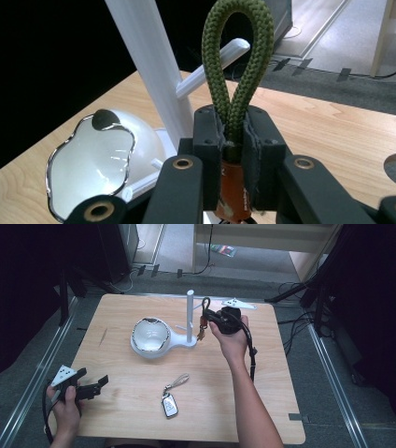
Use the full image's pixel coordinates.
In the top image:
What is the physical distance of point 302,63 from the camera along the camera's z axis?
1615 millimetres

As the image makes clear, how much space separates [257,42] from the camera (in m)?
0.082

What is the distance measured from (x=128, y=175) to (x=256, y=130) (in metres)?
0.174

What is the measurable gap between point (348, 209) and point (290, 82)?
1.562 m

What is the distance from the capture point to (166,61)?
0.122 meters

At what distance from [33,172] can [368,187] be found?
1.581ft

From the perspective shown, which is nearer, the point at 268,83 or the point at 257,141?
the point at 257,141

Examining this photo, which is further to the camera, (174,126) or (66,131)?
(66,131)

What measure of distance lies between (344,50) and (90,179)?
1.781 m

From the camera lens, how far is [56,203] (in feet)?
0.863

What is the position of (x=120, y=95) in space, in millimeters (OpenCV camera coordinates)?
(-164, -35, 529)

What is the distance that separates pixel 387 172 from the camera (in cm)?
25.9

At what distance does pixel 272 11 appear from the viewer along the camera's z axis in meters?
1.602

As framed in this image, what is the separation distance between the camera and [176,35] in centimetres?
142.0

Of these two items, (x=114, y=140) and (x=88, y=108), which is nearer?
(x=114, y=140)

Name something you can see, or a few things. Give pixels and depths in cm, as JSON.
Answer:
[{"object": "white stand", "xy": [141, 46], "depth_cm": 11.3}, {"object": "orange tag", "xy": [230, 195], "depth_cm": 9.8}]

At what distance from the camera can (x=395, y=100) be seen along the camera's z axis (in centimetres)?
117.8

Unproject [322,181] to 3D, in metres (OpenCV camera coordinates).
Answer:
(0.033, 0.018, 0.063)
